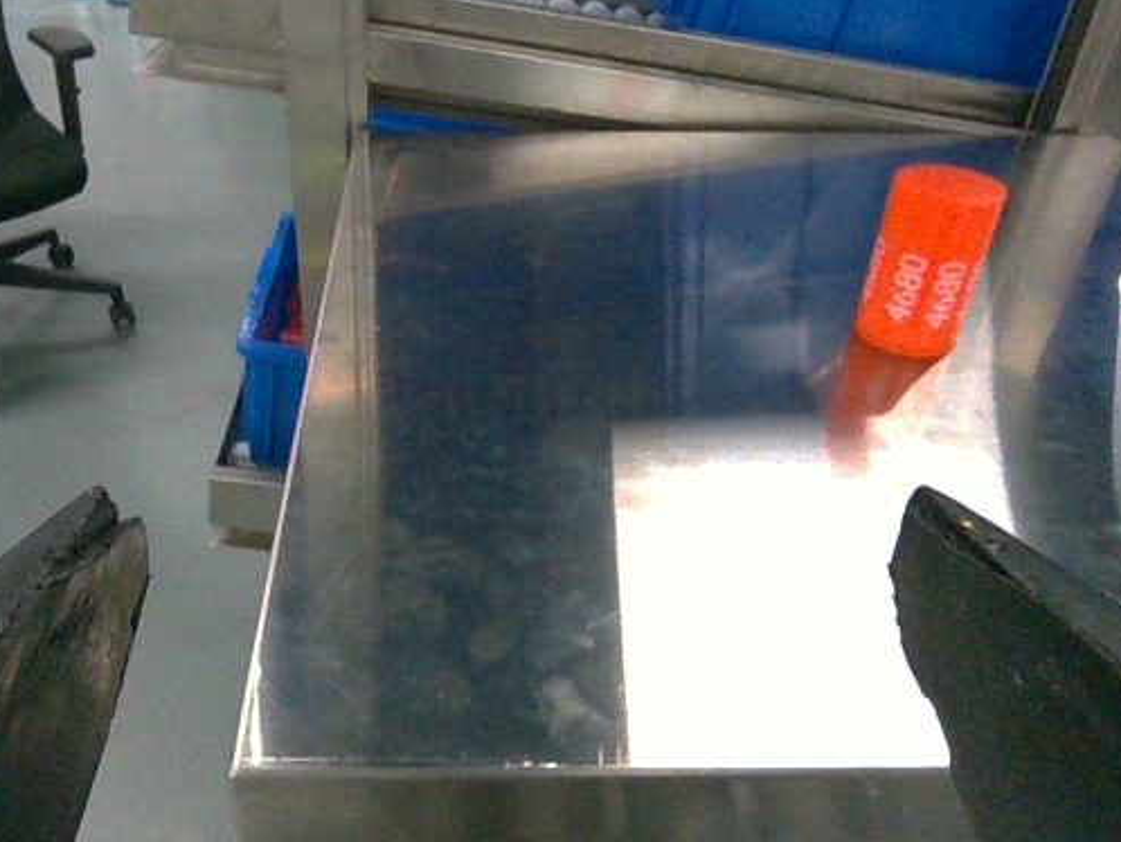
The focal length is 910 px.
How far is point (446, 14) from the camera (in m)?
0.75
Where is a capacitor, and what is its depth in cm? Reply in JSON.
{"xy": [928, 260], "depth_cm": 41.7}
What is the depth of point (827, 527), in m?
0.34
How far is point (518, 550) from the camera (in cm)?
32.6
